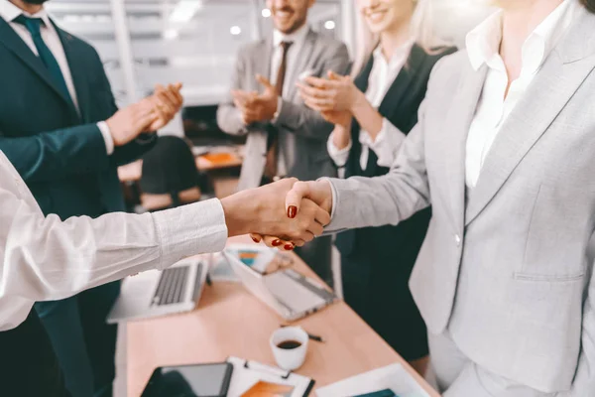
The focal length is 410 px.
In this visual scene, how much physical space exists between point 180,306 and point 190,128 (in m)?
3.38

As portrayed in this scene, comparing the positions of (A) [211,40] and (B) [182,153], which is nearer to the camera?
(B) [182,153]

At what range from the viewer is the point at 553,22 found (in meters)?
0.86

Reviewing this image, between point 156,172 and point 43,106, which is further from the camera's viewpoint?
point 156,172

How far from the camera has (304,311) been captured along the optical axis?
1306 mm

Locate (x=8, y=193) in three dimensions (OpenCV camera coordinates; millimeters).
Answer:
(-545, -10, 779)

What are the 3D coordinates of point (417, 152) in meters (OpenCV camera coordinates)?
(0.36, -0.14, 1.25)

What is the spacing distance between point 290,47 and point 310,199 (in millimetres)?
1461

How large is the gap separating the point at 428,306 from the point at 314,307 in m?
0.36

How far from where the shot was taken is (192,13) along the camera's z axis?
5.63 m

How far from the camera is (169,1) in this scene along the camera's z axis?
5.42 m

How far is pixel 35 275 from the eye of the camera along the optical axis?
78 centimetres

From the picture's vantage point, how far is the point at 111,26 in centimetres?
502

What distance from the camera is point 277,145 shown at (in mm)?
2375

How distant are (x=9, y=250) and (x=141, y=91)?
196 inches

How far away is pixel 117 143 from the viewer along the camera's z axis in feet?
4.95

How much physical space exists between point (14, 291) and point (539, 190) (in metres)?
1.01

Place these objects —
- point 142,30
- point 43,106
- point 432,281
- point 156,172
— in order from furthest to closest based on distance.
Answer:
1. point 142,30
2. point 156,172
3. point 43,106
4. point 432,281

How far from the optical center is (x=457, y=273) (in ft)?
3.43

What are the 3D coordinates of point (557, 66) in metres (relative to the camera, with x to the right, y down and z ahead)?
(0.51, -0.26, 0.81)

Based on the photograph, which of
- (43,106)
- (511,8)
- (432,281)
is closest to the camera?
(511,8)

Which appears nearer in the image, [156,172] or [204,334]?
[204,334]

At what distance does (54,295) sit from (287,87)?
1799 mm
